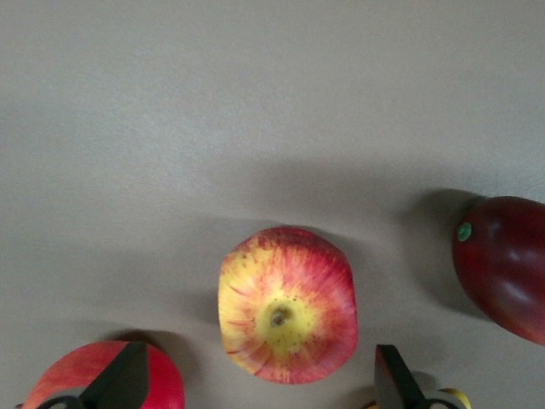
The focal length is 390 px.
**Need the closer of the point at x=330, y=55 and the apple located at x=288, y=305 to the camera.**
apple located at x=288, y=305

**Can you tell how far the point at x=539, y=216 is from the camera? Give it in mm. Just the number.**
168

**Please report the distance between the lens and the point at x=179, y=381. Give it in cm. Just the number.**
20.6

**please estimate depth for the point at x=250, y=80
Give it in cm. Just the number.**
21.4

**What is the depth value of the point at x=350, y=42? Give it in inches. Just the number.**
8.2

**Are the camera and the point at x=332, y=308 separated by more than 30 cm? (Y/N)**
N

